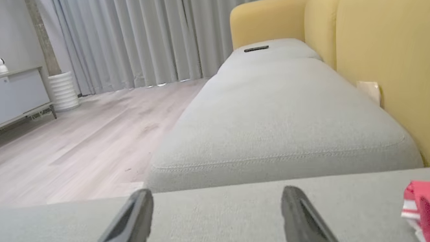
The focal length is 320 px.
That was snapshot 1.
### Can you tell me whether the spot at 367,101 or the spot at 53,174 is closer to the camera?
Of the spot at 53,174 and the spot at 367,101, the one nearer the lens is the spot at 367,101.

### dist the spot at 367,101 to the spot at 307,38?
The spot at 367,101 and the spot at 307,38 are 1.75 metres apart.

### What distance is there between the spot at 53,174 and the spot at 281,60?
The real-world distance between the spot at 53,174 and the spot at 281,60 is approximately 1.31 metres.

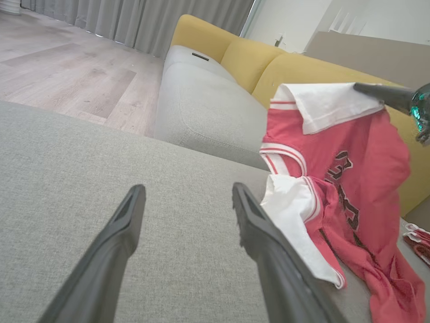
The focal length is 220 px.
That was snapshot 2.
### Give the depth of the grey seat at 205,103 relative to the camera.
In camera coordinates, the grey seat at 205,103 has a depth of 0.79 metres.

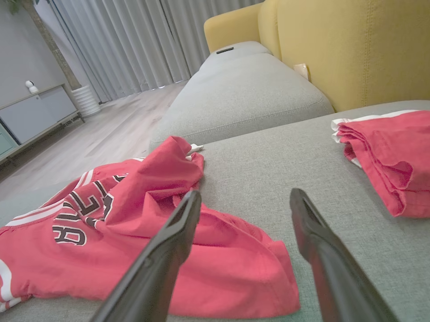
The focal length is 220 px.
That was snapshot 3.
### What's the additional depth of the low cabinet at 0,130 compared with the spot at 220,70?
Depth-wise, the low cabinet at 0,130 exceeds the spot at 220,70 by 0.86 metres.

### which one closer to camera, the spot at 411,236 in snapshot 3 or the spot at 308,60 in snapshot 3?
Between the spot at 411,236 in snapshot 3 and the spot at 308,60 in snapshot 3, the one more in the foreground is the spot at 411,236 in snapshot 3.

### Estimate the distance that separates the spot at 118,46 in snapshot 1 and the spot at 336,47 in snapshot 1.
The vector from the spot at 118,46 in snapshot 1 to the spot at 336,47 in snapshot 1 has a length of 2.96 metres.

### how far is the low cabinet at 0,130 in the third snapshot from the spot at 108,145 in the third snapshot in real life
Straight-line distance, the spot at 108,145 in the third snapshot to the low cabinet at 0,130 in the third snapshot: 0.95 metres.

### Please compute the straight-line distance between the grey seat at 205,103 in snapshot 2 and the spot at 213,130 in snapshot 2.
The segment joining the grey seat at 205,103 in snapshot 2 and the spot at 213,130 in snapshot 2 has a length of 0.19 metres.

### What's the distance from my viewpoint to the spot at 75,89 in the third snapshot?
The spot at 75,89 in the third snapshot has a depth from the camera of 3.10 metres.

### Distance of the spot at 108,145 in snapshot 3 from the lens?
The depth of the spot at 108,145 in snapshot 3 is 1.91 metres.

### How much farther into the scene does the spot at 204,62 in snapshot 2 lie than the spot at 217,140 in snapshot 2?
The distance from the camera to the spot at 204,62 in snapshot 2 minus the distance to the spot at 217,140 in snapshot 2 comes out to 1.11 metres.

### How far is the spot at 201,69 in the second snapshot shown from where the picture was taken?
The spot at 201,69 in the second snapshot shown appears at a camera distance of 1.42 metres.

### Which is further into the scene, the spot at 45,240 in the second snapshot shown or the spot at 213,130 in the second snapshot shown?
Seen from the camera, of the spot at 45,240 in the second snapshot shown and the spot at 213,130 in the second snapshot shown the further one is the spot at 213,130 in the second snapshot shown.

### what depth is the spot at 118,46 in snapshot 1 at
The distance between the lens and the spot at 118,46 in snapshot 1 is 3.95 metres.

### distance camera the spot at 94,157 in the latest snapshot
From where the picture was taken, the spot at 94,157 in the latest snapshot is about 1.75 metres away.

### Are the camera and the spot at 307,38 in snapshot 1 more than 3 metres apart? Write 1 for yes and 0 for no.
0

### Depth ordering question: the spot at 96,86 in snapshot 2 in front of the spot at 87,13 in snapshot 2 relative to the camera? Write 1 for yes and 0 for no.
1

